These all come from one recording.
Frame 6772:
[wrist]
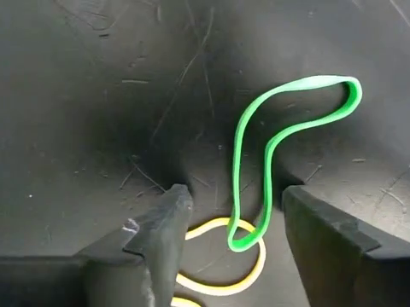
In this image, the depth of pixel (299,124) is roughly 92 millimeters.
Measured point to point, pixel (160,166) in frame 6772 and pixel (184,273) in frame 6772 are 47 millimeters apart.
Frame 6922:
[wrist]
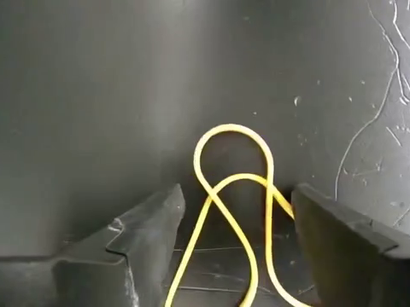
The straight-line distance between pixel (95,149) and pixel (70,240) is 35 millimeters.
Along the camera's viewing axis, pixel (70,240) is 102 millimeters out.
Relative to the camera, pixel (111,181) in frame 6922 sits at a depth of 106 millimeters.
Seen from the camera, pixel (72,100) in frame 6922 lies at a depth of 109 millimeters.
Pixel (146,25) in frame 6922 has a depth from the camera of 114 millimeters.
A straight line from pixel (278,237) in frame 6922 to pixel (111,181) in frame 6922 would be 67 millimeters long.
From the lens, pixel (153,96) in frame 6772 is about 90 millimeters away.
